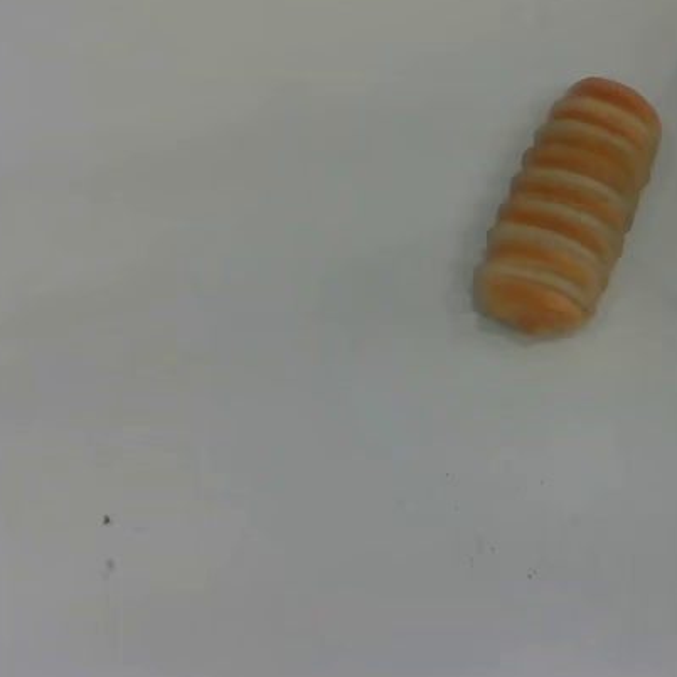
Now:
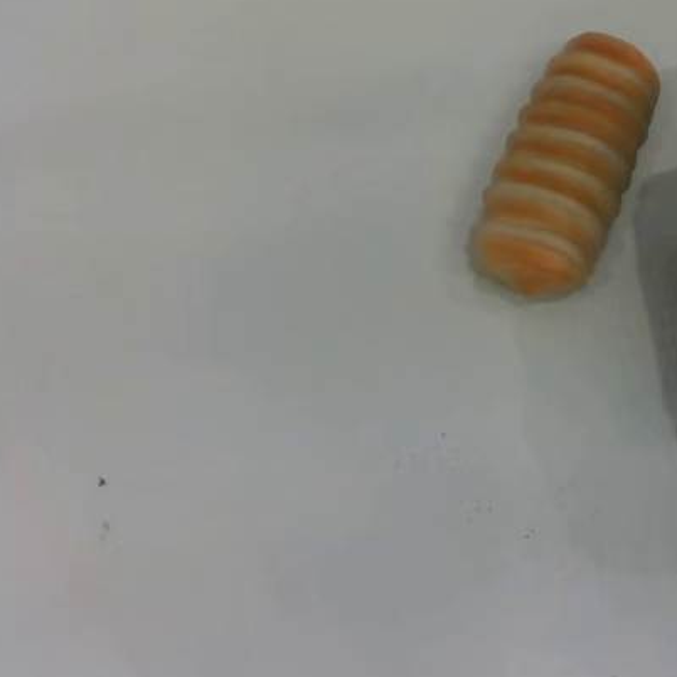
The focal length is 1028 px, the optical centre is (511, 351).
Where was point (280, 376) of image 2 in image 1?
[284, 414]
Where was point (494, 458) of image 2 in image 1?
[497, 498]
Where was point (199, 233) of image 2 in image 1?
[206, 272]
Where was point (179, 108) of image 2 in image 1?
[188, 149]
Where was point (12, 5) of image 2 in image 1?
[24, 47]
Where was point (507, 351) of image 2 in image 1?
[510, 390]
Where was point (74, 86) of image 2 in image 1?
[85, 127]
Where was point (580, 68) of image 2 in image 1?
[583, 112]
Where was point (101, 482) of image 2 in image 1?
[106, 520]
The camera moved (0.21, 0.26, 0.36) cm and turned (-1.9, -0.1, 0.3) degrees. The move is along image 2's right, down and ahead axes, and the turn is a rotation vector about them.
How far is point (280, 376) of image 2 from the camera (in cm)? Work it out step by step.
Same point in image 1: (284, 414)
Lens distortion: small
Corrected for the turn = (284, 414) rotated by (1.9, 0.1, -0.3) degrees = (286, 381)
Parallax in x = 286 - 280 = 6 px, too small to triangulate
Depth ≈ 49.0 cm
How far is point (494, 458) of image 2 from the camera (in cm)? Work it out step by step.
Same point in image 1: (497, 498)
Lens distortion: small
Corrected for the turn = (497, 498) rotated by (1.9, 0.1, -0.3) degrees = (500, 463)
Parallax in x = 500 - 494 = 6 px, too small to triangulate
Depth ≈ 48.2 cm
